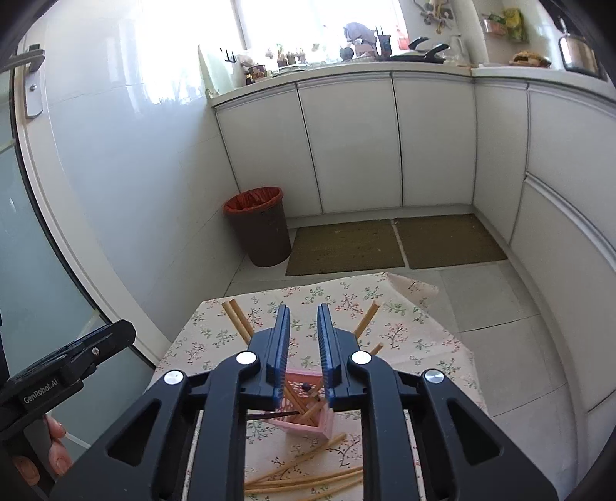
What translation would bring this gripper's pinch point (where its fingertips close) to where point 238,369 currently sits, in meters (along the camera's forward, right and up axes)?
(-0.056, -0.024, -0.003)

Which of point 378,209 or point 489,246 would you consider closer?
point 489,246

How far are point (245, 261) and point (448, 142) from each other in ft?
3.661

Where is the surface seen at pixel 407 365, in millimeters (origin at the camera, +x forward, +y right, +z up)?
(328, 168, -180)

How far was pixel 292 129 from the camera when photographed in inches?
36.40

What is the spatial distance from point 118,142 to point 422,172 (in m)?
1.166

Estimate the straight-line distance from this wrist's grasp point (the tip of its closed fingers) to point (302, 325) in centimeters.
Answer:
32.4

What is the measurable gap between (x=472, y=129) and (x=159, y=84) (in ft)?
4.180

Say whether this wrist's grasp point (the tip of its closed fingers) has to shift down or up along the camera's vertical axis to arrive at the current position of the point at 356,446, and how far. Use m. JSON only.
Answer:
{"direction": "down", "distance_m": 0.229}

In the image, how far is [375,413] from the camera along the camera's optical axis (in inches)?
2.17

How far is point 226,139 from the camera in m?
0.979

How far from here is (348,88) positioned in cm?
78.0

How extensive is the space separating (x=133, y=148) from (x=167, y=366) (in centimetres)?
58.0

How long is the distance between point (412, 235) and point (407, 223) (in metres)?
0.108

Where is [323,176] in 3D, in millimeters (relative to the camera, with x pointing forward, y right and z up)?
(1044, 91, 356)

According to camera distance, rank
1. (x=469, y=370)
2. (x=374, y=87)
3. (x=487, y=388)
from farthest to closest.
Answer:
(x=374, y=87), (x=487, y=388), (x=469, y=370)

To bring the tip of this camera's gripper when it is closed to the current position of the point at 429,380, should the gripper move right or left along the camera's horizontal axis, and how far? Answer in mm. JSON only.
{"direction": "right", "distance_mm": 42}

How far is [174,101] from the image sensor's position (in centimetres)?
63.3

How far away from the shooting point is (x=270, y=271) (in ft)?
3.362

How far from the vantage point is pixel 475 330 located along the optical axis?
57.5cm

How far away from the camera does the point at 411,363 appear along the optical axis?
12.96 inches

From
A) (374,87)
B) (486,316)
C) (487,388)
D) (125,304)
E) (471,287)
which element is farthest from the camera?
(374,87)

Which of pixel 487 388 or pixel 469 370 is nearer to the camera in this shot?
pixel 469 370

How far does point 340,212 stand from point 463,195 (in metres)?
0.654

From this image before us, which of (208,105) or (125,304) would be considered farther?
(208,105)

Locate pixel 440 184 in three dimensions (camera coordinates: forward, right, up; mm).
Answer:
(966, 653, 336)

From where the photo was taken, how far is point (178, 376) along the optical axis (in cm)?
6.6
